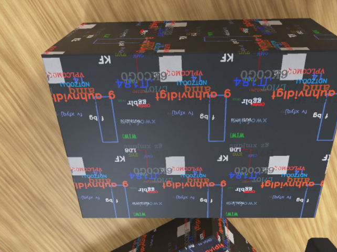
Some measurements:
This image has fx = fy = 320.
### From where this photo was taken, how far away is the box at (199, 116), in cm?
15.5 cm

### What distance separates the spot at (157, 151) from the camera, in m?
0.167 m

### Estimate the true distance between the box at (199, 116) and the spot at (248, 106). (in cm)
2.4 cm

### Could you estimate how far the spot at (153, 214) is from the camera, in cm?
18.9 cm

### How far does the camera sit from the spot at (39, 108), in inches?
9.2 in

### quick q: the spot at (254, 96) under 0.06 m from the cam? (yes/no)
No

